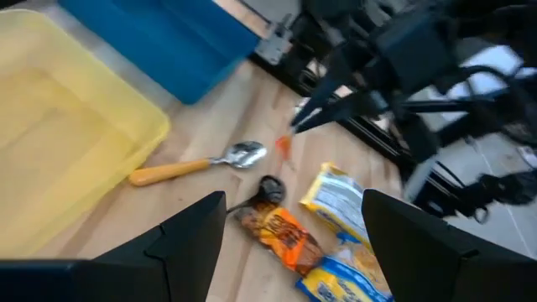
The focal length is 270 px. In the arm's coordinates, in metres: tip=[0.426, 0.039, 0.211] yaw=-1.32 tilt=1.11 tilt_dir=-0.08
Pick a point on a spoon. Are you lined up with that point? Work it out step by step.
Spoon: at (245, 153)
Where the gripper would land if lowered straight down: (157, 295)
Error right in the picture ≈ 0.076 m
Error up in the picture ≈ 0.194 m
Picture right, in the arm's axes = (cos(yaw), sin(yaw)) = (cos(-1.32), sin(-1.32)) = (0.248, -0.969)
Picture up, in the arm's axes = (-sin(yaw), cos(yaw)) = (0.969, 0.248)
Move = error right × picture right + error up × picture up = 0.076 × (0.248, -0.969) + 0.194 × (0.969, 0.248) = (0.207, -0.026) m
Target = tip + move = (0.426, 0.039) + (0.207, -0.026) = (0.633, 0.013) m
Distance to move = √(0.207² + (-0.026)²) = 0.209 m
Lined up (within 0.02 m)? 0.209 ≥ 0.02, so no
